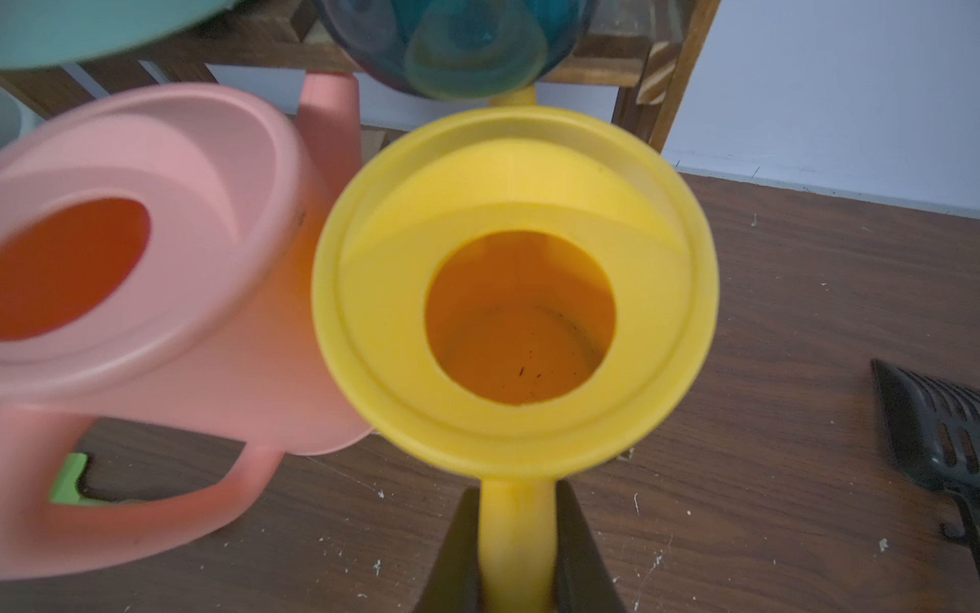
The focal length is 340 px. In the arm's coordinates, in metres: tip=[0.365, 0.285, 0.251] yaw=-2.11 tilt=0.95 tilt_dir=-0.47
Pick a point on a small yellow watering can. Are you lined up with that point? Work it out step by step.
Small yellow watering can: at (518, 180)
Where the gripper would land if lowered straight down: (509, 504)
Error right in the image ≈ 0.006 m
Error up in the image ≈ 0.069 m
Image right, in the arm's axes = (cos(yaw), sin(yaw)) = (cos(-2.11), sin(-2.11)) = (-0.513, -0.858)
Image up, in the arm's axes = (-sin(yaw), cos(yaw)) = (0.858, -0.513)
Move = error right × image right + error up × image up = 0.006 × (-0.513, -0.858) + 0.069 × (0.858, -0.513) = (0.056, -0.041) m
New position = tip + move = (0.365, 0.285) + (0.056, -0.041) = (0.421, 0.244) m
Length of the move = √(0.056² + (-0.041)²) = 0.069 m
Lined up (within 0.02 m)? 0.069 ≥ 0.02, so no
